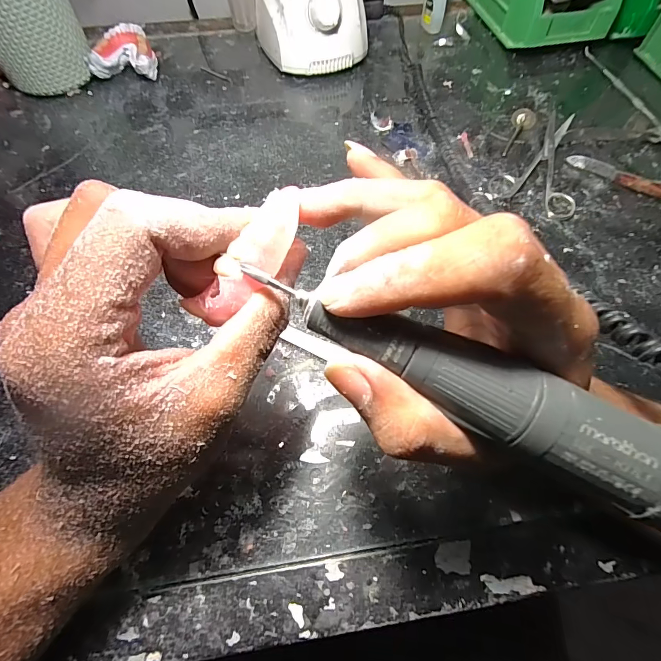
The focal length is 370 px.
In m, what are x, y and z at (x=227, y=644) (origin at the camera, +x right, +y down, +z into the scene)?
(-0.051, 0.156, 0.183)

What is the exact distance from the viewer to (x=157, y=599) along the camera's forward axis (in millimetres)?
192

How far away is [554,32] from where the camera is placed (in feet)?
1.311

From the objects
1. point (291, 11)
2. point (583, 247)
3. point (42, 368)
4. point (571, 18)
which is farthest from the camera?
point (571, 18)

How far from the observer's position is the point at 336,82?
401 millimetres

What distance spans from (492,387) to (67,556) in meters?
0.162

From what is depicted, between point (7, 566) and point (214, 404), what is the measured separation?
0.099 metres

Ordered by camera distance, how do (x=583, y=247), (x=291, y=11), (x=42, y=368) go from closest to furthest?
(x=42, y=368) < (x=583, y=247) < (x=291, y=11)

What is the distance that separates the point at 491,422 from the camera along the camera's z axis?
0.345ft

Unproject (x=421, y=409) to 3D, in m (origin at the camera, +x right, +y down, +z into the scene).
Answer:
(0.027, 0.023, 0.108)

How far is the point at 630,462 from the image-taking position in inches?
3.88

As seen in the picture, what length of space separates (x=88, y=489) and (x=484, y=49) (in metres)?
0.560

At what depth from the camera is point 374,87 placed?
394 mm

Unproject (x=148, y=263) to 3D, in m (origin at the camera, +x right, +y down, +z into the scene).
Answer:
(-0.051, -0.019, 0.104)

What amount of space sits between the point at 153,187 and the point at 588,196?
382 mm

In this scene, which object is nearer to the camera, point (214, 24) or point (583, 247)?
point (583, 247)

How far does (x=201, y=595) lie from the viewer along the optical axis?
0.192m

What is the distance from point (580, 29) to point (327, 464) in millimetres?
527

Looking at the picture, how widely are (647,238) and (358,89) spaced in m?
0.308

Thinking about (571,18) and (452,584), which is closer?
(452,584)

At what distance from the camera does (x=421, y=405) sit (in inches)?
4.25

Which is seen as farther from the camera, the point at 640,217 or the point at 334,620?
the point at 640,217

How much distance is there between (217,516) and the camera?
208mm
